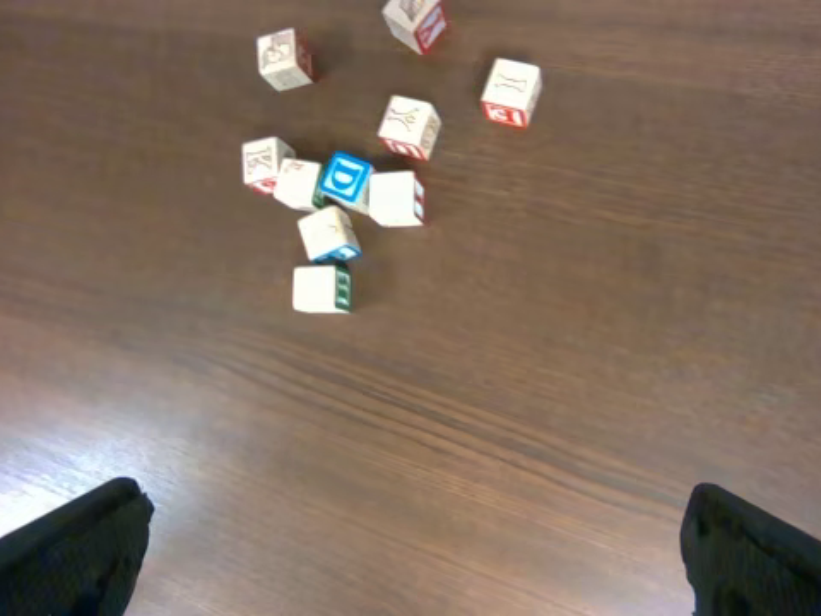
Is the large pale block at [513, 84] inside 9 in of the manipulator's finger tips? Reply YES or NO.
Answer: NO
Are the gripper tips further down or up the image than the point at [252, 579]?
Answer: up
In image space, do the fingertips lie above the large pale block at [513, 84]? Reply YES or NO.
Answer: NO
